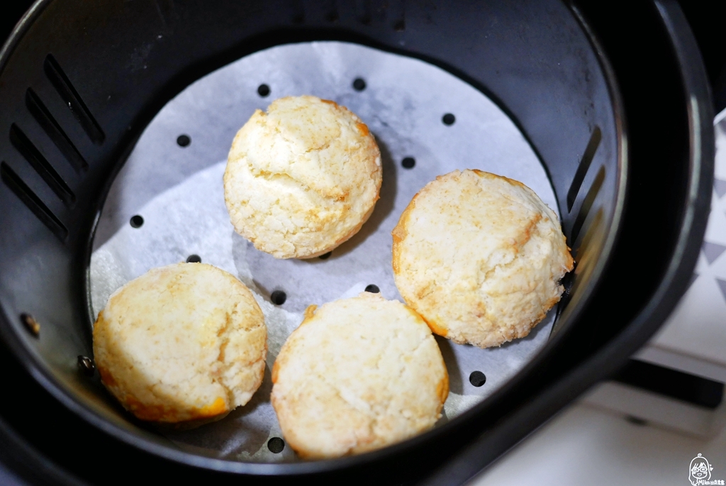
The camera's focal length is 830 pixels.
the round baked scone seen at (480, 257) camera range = 11 in
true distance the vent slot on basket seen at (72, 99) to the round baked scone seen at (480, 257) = 6 in
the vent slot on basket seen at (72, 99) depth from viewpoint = 12 in
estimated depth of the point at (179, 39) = 13 in
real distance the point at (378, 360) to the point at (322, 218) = 2 in
